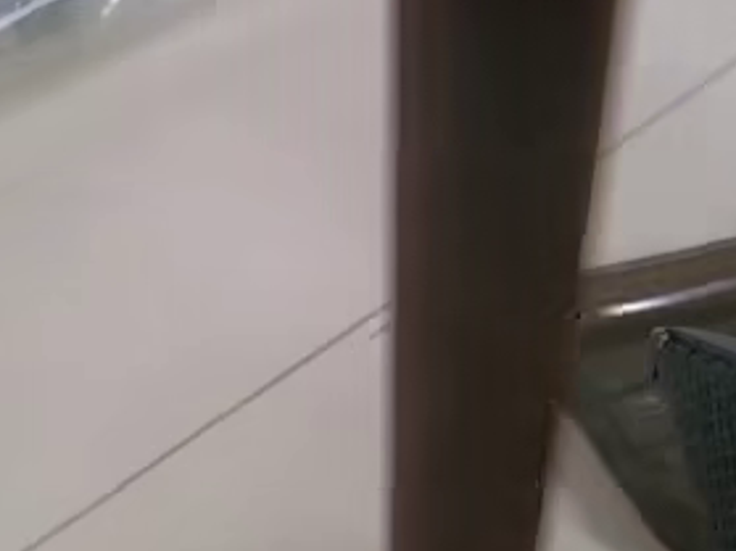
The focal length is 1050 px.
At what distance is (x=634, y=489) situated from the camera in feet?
0.748

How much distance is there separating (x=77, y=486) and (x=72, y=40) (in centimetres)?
26.9

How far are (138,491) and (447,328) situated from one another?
18.5cm

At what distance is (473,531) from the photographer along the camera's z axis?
0.287 feet

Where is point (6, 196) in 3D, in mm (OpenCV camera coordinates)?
(-126, -28, 353)

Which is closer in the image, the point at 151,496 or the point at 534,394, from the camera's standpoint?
the point at 534,394

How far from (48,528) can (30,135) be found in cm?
20.0

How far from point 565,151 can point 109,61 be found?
399 mm

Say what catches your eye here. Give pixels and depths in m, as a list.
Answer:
- thin rod [505, 307]: 0.071 m

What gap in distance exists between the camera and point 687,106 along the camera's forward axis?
377 millimetres

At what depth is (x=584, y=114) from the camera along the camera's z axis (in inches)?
2.55

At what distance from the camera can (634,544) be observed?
0.735ft

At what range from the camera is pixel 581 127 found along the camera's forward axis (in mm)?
65

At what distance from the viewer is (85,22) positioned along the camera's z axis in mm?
459

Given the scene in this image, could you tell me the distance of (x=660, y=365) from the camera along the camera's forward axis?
0.106 meters

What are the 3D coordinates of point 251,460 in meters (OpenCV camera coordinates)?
(-0.028, 0.044, 0.247)
